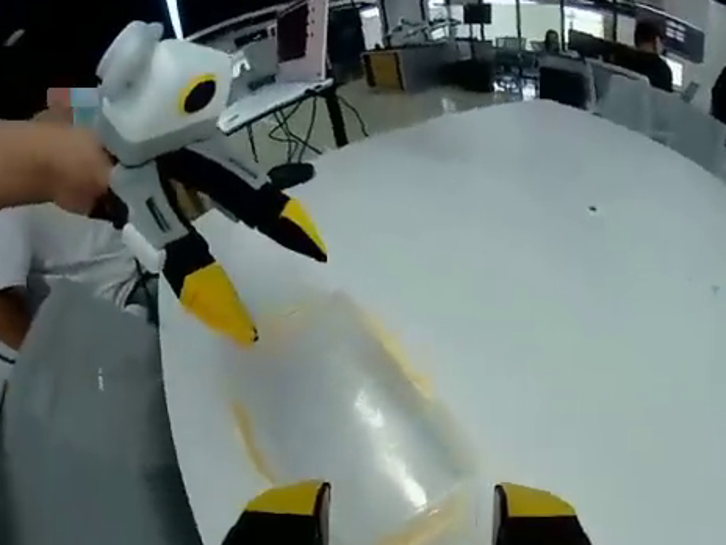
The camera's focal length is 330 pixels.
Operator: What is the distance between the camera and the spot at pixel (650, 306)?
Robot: 24.9 cm
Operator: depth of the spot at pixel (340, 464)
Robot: 21.5 cm
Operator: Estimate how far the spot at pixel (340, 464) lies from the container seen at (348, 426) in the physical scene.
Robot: 3.2 cm
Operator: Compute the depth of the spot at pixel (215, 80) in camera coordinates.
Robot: 15.5 cm
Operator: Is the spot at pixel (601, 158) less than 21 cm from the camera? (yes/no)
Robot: no
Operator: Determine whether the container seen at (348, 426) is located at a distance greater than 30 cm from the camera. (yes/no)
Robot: no
